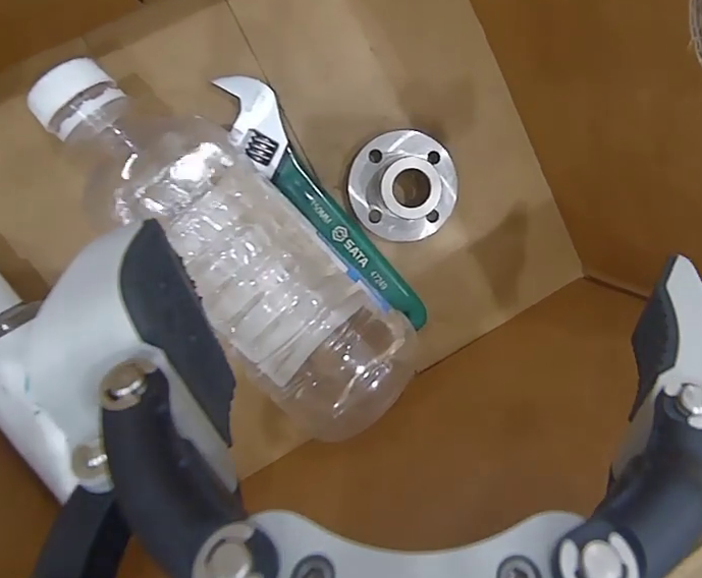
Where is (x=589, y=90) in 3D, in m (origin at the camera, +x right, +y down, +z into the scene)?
(0.099, -0.083, 0.185)

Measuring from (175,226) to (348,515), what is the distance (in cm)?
14.2

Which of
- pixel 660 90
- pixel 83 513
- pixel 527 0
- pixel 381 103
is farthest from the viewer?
pixel 381 103

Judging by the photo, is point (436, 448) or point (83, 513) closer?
point (83, 513)

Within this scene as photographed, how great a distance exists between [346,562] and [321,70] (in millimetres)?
222

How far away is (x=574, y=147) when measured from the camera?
0.22 meters

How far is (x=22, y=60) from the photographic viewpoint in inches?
8.48

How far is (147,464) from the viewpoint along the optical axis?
0.248 feet

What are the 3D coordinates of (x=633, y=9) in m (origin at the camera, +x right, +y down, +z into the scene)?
(0.094, -0.094, 0.142)

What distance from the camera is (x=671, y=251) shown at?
7.55 inches

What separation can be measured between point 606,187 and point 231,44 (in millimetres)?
190

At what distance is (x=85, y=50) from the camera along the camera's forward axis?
0.719 ft

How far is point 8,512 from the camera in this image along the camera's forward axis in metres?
0.22

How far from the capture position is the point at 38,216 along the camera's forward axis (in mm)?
233

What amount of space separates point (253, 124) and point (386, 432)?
164mm

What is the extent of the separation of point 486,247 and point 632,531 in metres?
0.21

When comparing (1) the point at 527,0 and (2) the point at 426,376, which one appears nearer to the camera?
(1) the point at 527,0

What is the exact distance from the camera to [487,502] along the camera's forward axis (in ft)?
0.62

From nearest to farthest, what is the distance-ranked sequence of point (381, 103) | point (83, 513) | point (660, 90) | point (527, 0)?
point (83, 513) < point (660, 90) < point (527, 0) < point (381, 103)

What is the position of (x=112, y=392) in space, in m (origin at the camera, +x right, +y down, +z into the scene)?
(-0.037, 0.016, 0.083)

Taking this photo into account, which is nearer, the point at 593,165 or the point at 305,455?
the point at 593,165

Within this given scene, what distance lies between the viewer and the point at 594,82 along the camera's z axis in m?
0.18

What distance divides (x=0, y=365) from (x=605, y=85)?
26.2cm
